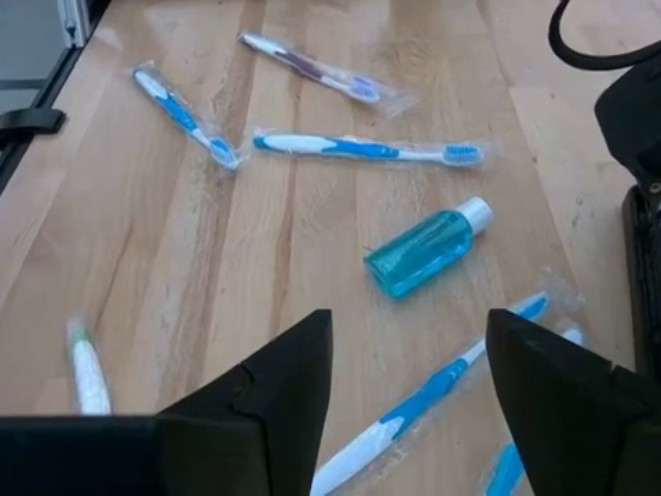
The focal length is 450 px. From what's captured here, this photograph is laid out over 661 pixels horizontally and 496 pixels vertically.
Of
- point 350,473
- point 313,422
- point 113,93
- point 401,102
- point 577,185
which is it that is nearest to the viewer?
point 313,422

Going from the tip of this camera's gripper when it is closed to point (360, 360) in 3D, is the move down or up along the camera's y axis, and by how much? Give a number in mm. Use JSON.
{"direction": "down", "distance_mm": 47}

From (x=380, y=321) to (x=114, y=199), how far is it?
0.23m

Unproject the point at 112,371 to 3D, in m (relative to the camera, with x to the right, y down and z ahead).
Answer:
(-0.128, 0.073, 0.271)

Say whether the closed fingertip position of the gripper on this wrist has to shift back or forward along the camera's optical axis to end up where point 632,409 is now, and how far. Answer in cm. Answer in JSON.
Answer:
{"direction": "back", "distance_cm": 5.2}

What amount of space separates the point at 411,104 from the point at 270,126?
0.12 meters

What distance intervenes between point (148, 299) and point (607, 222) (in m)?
0.32

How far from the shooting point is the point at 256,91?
0.41m

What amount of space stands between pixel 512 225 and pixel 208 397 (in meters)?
0.28

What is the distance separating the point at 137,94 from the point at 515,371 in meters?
0.43

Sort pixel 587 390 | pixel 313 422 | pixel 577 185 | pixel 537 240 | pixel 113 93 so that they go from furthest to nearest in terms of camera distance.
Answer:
1. pixel 113 93
2. pixel 577 185
3. pixel 537 240
4. pixel 313 422
5. pixel 587 390

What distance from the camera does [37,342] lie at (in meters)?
0.29

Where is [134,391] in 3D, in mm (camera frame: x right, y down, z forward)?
(-112, 83, 263)

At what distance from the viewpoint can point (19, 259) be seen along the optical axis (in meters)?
0.33

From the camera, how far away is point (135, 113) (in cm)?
40.8

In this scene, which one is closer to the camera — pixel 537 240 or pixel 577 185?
pixel 537 240

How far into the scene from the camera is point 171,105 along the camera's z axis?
400 mm

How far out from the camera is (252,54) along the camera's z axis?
44.8 cm

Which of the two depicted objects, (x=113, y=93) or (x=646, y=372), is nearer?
(x=646, y=372)

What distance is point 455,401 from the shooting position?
0.24 m

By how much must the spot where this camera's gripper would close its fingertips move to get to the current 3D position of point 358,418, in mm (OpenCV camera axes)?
(-4, 74, 133)

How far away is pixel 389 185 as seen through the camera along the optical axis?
33.3 centimetres

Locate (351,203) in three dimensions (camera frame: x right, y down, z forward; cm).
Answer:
(1.7, -3.3, 32.7)

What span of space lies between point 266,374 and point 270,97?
373 mm

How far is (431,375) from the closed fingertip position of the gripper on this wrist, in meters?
0.16

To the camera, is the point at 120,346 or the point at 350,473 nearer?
the point at 350,473

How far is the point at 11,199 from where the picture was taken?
360mm
